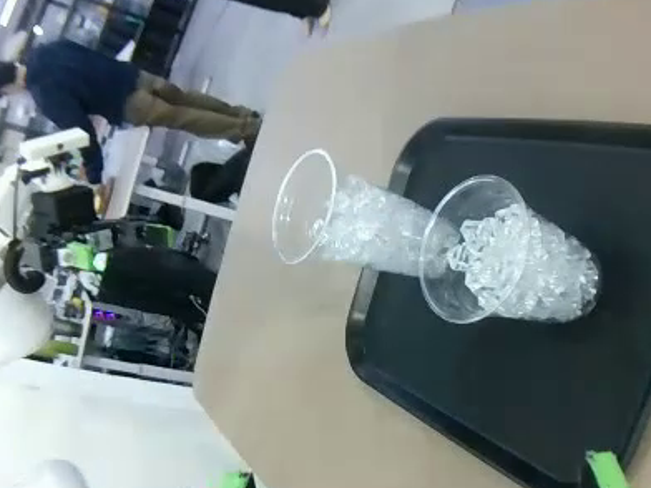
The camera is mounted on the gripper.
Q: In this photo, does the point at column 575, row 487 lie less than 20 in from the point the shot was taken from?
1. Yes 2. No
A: 1
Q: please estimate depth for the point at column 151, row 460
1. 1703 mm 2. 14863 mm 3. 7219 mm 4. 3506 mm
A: 1
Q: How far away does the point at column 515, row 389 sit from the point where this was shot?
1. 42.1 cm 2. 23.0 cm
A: 1
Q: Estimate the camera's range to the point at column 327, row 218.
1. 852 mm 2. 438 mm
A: 2
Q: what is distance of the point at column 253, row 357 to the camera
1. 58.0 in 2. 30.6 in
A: 2
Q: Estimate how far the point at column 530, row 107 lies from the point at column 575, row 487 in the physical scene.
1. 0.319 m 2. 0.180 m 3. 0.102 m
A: 1
